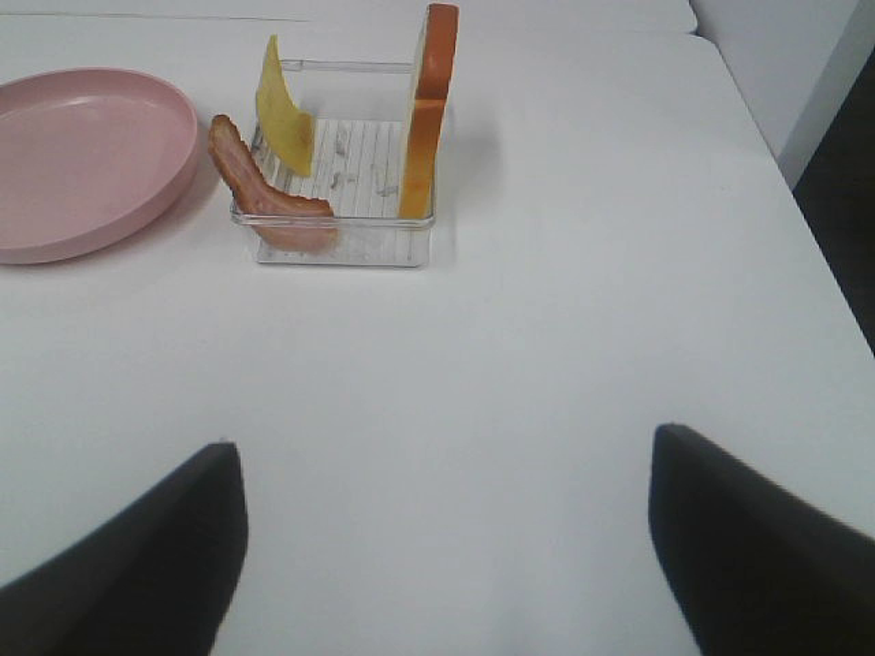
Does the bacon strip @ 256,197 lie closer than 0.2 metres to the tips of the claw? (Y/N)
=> N
